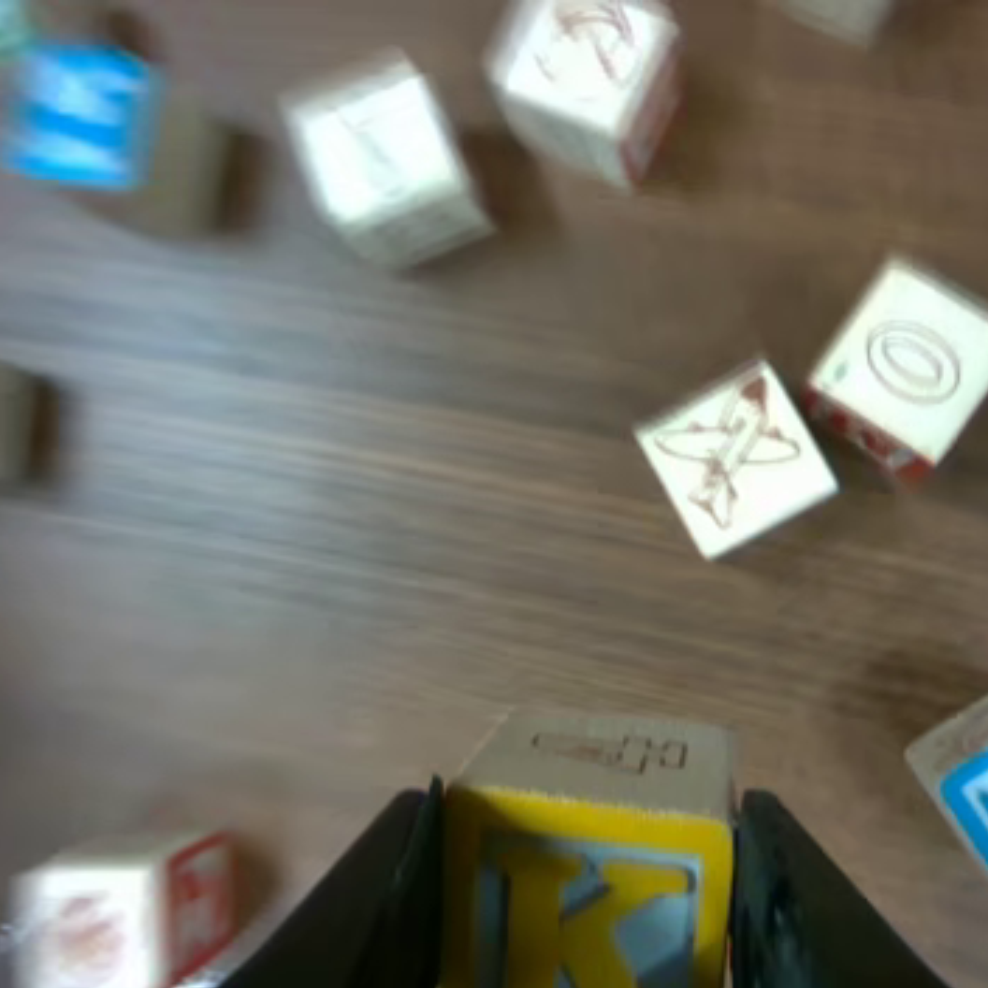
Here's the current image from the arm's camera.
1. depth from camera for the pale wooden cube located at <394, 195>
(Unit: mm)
I'd estimate 198 mm.
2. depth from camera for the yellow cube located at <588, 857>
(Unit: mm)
I'd estimate 87 mm.
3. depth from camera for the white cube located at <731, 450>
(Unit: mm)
I'd estimate 184 mm.
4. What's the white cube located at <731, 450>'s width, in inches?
It measures about 1.2 in.
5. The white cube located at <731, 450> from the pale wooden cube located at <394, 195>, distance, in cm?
Close to 9.2 cm.
